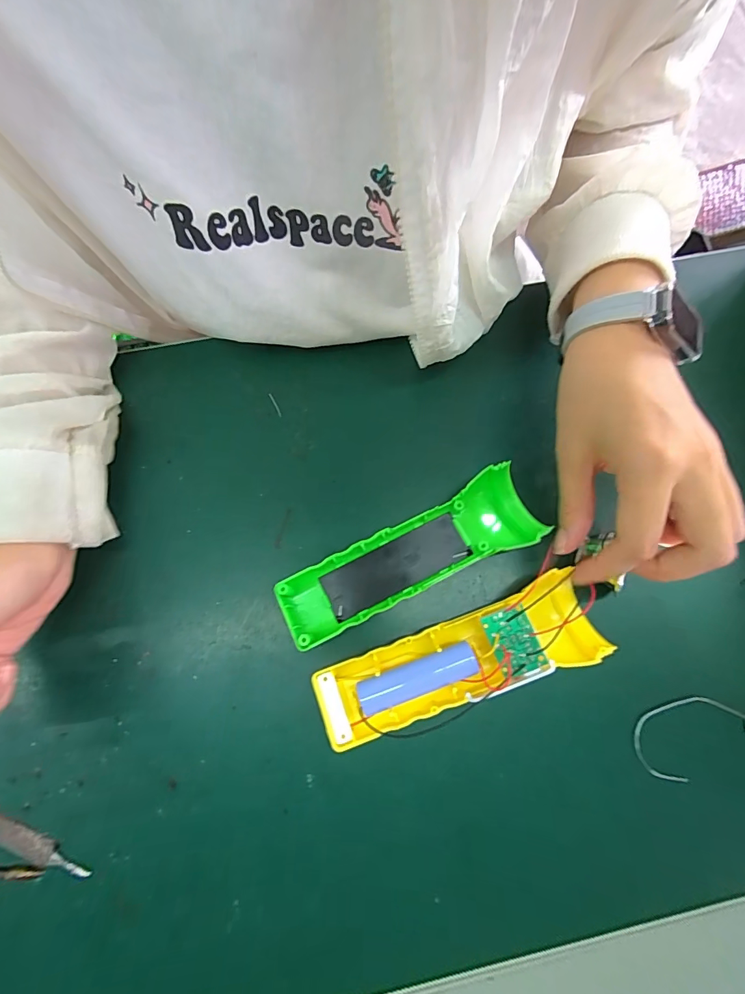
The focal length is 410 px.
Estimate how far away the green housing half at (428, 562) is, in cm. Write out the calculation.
Endpoints: (281, 613), (521, 501)
Actual size: about 16.2 cm
Apparent size = sqrt((521 - 281)^2 + (613 - 501)^2) = 265 px
Depth = focal length * actual size / apparent size = 410 * 16.2 / 265 = 25.1 cm
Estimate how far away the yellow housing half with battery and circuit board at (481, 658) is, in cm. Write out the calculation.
Endpoints: (317, 704), (585, 610)
Actual size: about 16.0 cm
Apparent size = sqrt((585 - 317)^2 + (704 - 610)^2) = 284 px
Depth = focal length * actual size / apparent size = 410 * 16.0 / 284 = 23.1 cm
